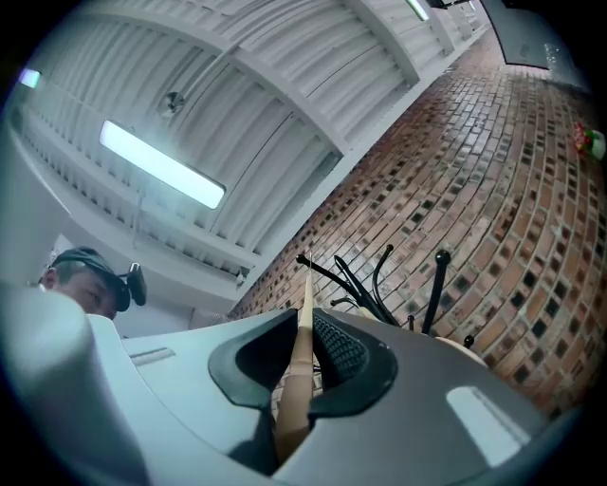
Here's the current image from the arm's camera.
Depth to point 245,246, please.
1634mm
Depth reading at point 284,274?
1058mm
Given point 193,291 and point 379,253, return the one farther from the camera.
point 193,291
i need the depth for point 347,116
1152mm
